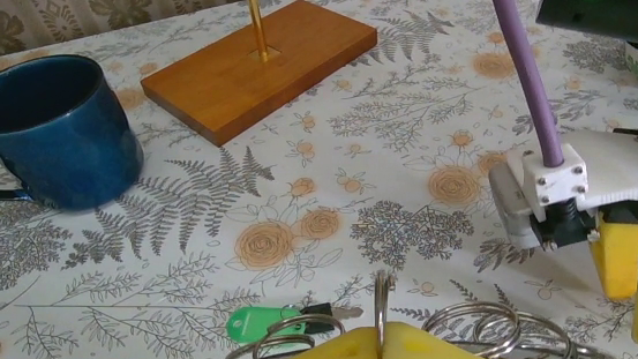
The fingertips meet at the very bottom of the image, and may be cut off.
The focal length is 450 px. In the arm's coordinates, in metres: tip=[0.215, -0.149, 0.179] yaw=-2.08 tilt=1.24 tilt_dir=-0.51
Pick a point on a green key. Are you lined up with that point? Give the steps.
Green key: at (260, 321)
Spot straight below the gripper: below the image
Gap right in the image ~ -0.074 m
Gap up in the image ~ 0.089 m
Image right, in the arm's axes = (cos(yaw), sin(yaw)) = (cos(-2.08), sin(-2.08)) = (-0.487, -0.873)
Image up, in the arm's axes = (-sin(yaw), cos(yaw)) = (0.873, -0.487)
Move = gap right * image right + gap up * image up = -0.074 * (-0.487, -0.873) + 0.089 * (0.873, -0.487) = (0.114, 0.021) m
Target = tip + move = (0.215, -0.149) + (0.114, 0.021) = (0.329, -0.128) m
Length of the move = sqrt(0.114**2 + 0.021**2) = 0.116 m
Lined up (within 0.02 m)? 0.116 >= 0.02, so no
